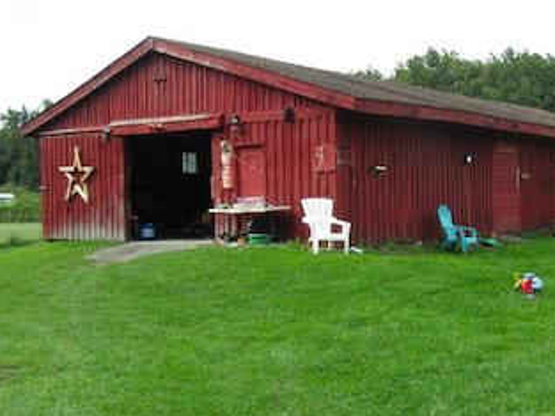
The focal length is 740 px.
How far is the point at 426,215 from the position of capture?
454 inches

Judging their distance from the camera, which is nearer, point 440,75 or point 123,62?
point 123,62

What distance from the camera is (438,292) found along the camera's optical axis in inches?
285

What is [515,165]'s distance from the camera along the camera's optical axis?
13523 millimetres

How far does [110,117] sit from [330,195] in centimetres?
502

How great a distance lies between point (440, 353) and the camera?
523 centimetres

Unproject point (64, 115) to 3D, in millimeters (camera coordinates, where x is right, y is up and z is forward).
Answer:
(-3789, 1658, 14261)

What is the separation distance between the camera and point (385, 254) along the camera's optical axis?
10069 millimetres

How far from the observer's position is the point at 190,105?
12217mm

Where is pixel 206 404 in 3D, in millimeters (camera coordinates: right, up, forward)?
(-411, -1165, 4444)

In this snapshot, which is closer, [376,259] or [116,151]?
[376,259]

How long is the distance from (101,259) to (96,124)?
12.4ft

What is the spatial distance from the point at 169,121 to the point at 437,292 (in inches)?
259

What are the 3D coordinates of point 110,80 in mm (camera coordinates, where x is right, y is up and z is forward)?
(-2795, 2175, 13364)

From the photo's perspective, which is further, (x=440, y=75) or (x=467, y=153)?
(x=440, y=75)

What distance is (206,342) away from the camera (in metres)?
6.01

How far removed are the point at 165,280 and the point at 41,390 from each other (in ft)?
11.1

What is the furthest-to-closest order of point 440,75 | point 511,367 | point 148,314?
point 440,75 → point 148,314 → point 511,367

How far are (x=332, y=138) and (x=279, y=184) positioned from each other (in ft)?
4.06

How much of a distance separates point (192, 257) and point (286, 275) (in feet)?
5.97

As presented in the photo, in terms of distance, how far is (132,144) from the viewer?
14.2m

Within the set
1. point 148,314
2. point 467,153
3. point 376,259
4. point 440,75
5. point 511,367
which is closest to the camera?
point 511,367

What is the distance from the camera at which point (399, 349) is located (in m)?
5.37
